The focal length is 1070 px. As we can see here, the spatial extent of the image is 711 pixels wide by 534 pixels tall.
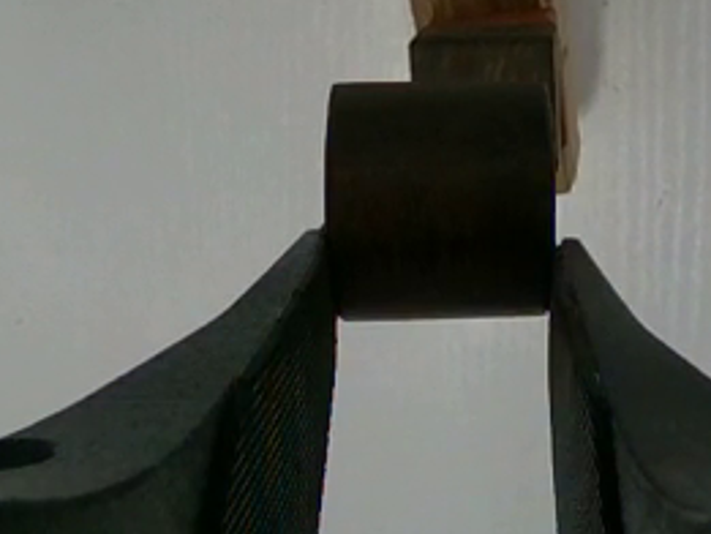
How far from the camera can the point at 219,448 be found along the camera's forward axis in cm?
9.0

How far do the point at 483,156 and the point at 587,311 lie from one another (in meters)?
0.038

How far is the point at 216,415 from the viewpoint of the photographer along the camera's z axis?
0.295 ft

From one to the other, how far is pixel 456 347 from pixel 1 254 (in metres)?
0.154

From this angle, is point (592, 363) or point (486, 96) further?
point (486, 96)

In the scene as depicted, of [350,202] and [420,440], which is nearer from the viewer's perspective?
[350,202]

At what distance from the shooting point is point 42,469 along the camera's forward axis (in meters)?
0.076

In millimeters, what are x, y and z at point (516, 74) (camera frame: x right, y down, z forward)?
(33, -40, 216)

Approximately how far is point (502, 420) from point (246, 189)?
4.41 inches

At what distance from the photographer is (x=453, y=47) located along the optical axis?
0.218m

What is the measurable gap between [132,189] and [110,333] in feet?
0.179

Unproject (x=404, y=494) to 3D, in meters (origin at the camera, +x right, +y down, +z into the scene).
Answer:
(0.018, 0.077, 0.376)

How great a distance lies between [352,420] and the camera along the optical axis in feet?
1.208

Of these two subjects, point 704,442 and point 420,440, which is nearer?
point 704,442

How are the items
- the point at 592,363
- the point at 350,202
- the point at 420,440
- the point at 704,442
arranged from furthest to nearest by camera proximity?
1. the point at 420,440
2. the point at 350,202
3. the point at 592,363
4. the point at 704,442

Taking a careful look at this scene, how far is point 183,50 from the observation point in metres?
0.324

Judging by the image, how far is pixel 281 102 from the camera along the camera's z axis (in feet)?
1.061

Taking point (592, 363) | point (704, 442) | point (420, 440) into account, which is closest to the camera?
point (704, 442)

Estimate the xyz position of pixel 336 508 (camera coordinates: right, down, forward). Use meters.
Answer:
(-0.005, 0.082, 0.386)

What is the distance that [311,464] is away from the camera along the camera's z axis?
133mm

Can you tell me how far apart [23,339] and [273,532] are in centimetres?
29.1

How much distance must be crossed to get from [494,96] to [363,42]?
163mm

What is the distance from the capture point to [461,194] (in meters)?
0.147
